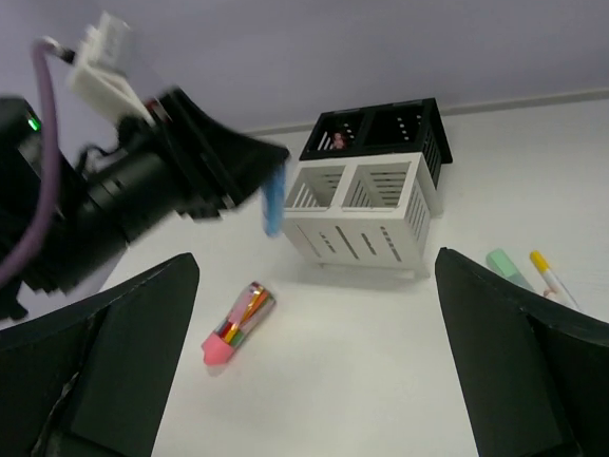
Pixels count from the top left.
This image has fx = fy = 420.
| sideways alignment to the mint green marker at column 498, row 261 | Right by 22 cm |
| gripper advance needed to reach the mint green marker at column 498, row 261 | 20 cm |
